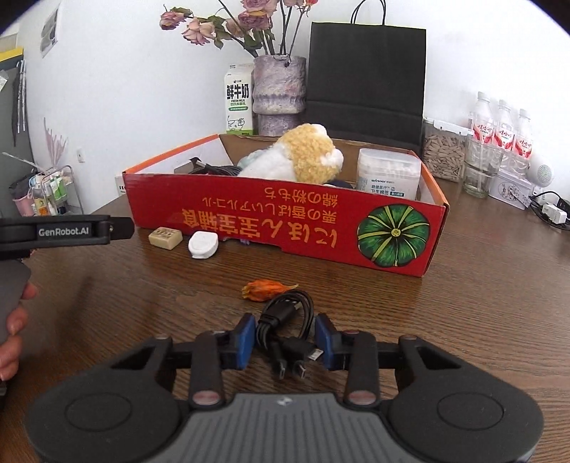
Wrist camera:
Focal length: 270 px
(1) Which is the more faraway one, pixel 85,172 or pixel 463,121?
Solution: Pixel 85,172.
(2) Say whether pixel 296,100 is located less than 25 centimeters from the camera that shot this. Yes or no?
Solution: No.
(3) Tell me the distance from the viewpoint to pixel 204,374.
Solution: About 6.6 centimeters.
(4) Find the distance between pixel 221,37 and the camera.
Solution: About 43.3 centimeters.
